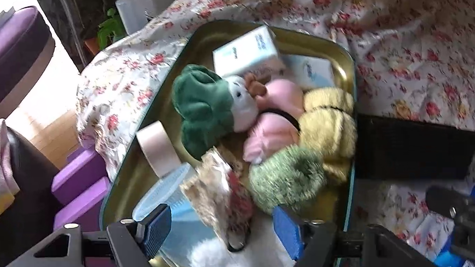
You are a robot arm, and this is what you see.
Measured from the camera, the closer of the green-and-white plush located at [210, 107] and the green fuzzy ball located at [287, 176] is the green fuzzy ball.
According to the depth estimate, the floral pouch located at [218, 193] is one hundred sixty-three millimetres from the camera.
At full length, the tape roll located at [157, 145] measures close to forty-seven millimetres.
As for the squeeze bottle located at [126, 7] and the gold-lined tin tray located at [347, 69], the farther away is the squeeze bottle.
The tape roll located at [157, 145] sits two hundred fourteen millimetres from the camera.
